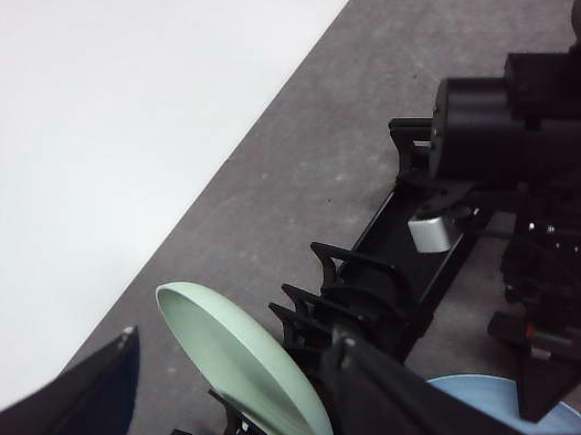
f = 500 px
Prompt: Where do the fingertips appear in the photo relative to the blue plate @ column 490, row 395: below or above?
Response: above

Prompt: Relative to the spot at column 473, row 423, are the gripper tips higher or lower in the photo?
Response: higher

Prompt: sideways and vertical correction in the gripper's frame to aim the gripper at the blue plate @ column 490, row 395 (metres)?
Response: right by 0.194, down by 0.172

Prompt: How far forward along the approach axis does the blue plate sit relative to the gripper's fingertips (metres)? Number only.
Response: 0.204

